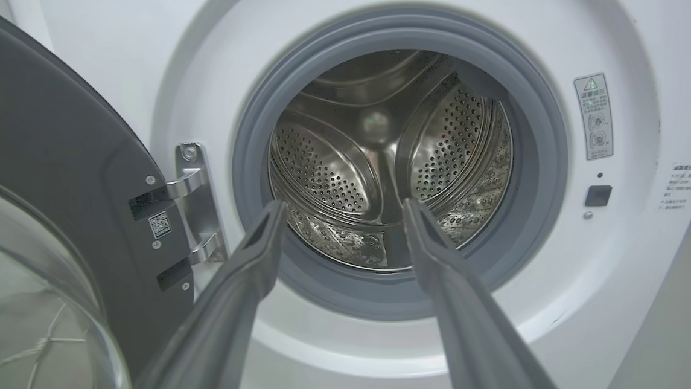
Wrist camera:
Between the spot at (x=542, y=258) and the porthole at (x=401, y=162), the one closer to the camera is the spot at (x=542, y=258).
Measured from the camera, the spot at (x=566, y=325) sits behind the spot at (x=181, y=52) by 9.2 cm.
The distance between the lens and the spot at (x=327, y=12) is 24.4 cm.
